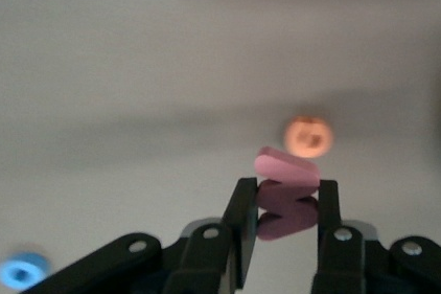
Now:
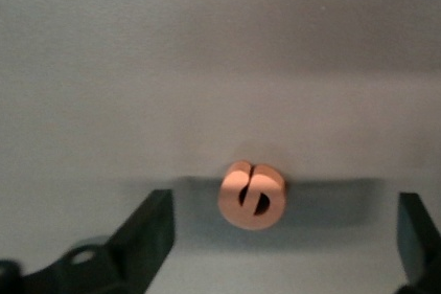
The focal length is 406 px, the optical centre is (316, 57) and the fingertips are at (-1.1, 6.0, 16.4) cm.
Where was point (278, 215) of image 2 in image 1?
[328, 145]
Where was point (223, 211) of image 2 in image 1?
[290, 147]
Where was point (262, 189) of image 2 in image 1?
[312, 131]
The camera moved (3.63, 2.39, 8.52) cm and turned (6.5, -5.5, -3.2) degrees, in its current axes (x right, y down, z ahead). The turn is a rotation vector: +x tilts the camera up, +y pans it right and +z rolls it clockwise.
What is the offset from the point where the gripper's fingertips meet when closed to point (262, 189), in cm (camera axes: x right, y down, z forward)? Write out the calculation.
In image 1: (312, 131)
Lens distortion: small
With the camera's turn undone = (312, 131) rotated by (-6.5, 5.5, 3.2) degrees = (346, 181)
Shift in x = 346 - 262 = 84 px
Pixels from centre = 346 - 316 = 30 px
Depth = (focal length · move right - pixels from centre · move ahead) / shift = (406 · 3.63 - 30 · 8.52) / 84 = (1473.78 - 255.6) / 84 = 1218.18 / 84 = 14.5 cm
Right of the camera = (x - centre x) · depth / focal length = (262 - 316) · 14.5 / 406 = -1.9 cm
Down from the camera = (y - centre y) · depth / focal length = (189 - 57) · 14.5 / 406 = 4.7 cm
From the fingertips = (right, down, depth) - fingertips = (-1.9, 4.7, 14.5) - (-1.1, 6.0, 16.4) = (-0.8, -1.3, -1.9) cm
Between the fingers? maybe
